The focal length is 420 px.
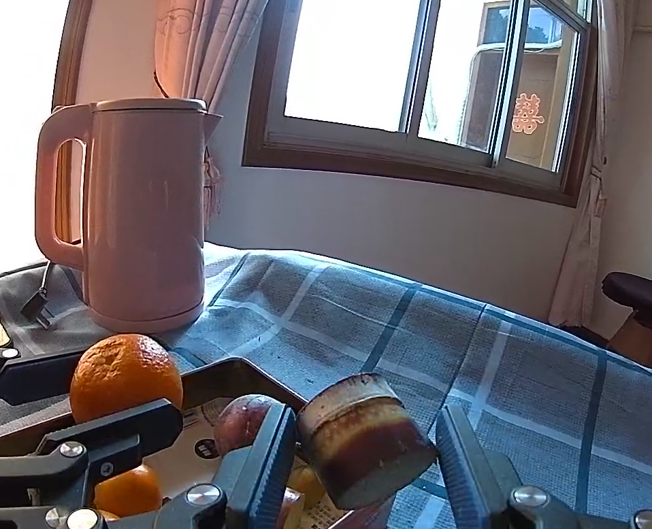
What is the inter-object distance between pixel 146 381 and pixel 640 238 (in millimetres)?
2562

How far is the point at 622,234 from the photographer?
1.991 m

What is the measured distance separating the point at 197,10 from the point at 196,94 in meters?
0.220

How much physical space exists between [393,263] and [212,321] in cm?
115.4

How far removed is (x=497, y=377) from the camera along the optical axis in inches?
13.33

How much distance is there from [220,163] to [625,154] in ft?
7.291

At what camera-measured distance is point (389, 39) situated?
132.0cm

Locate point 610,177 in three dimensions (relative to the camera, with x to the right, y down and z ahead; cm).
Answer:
(166.6, -56.4, 203.0)

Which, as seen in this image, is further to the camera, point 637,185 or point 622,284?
point 637,185

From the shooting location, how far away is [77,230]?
0.982 metres

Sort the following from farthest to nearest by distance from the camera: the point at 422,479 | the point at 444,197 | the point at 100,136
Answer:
the point at 444,197
the point at 100,136
the point at 422,479

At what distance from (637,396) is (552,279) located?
82.37 inches

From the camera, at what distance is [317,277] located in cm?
45.1

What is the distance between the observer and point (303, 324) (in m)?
0.410

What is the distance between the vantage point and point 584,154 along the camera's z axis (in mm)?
1933

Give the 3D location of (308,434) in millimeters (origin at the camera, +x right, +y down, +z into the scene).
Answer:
(-5, 47, 109)

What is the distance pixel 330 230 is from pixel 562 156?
1451mm

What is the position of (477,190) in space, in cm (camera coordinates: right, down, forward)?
(61.1, -31.5, 161.5)

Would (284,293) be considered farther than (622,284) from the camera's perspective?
No

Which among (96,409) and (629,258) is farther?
(629,258)

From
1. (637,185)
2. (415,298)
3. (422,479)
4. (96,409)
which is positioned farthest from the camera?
(637,185)

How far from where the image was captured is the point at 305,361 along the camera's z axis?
1.224 feet

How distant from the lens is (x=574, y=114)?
6.028ft
